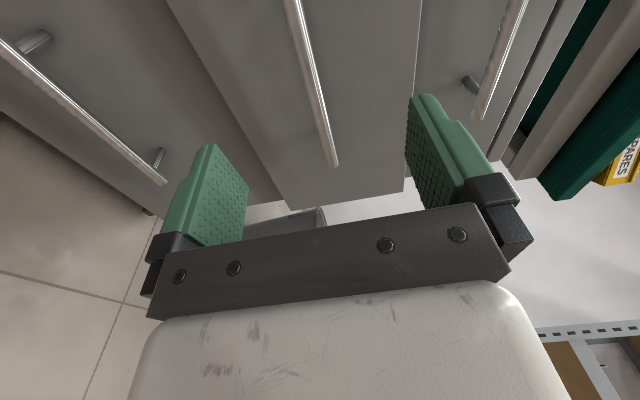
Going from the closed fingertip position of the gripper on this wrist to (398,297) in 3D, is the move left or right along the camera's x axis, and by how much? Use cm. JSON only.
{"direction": "right", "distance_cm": 2.1}

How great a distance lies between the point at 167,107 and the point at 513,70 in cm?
36.0

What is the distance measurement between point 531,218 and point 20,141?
1871 mm

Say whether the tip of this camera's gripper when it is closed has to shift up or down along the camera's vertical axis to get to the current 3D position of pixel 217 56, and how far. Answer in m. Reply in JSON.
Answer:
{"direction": "up", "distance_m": 0.089}

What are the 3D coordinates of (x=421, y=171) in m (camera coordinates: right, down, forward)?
(0.045, -0.013, 0.106)

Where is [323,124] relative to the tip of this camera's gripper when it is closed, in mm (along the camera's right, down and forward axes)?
(5, -36, 71)

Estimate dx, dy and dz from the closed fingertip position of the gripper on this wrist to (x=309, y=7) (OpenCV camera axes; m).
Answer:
(-0.005, -0.111, 0.042)

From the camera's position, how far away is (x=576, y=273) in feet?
3.745

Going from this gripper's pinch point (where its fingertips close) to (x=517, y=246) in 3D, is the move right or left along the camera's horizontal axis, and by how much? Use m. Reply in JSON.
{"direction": "right", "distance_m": 0.056}

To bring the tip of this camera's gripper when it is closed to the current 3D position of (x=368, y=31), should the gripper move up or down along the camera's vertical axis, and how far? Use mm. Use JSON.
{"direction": "up", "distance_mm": 103}

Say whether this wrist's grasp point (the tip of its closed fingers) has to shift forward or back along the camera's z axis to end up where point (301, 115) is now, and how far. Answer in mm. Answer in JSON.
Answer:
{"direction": "forward", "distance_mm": 112}

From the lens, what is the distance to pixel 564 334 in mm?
689

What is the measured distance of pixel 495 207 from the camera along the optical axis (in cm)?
6.9

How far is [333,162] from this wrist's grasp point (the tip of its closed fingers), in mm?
109

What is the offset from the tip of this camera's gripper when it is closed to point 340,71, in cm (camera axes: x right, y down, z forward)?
(2.0, -8.5, 7.9)

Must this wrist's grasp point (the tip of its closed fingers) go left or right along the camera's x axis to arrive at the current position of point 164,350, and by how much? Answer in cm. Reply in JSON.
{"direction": "left", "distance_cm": 3.6}

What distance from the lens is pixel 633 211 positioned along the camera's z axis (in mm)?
1240

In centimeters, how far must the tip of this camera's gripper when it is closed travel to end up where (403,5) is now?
13.7

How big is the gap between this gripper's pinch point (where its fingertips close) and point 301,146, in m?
0.150

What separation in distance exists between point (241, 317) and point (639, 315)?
173.0 cm
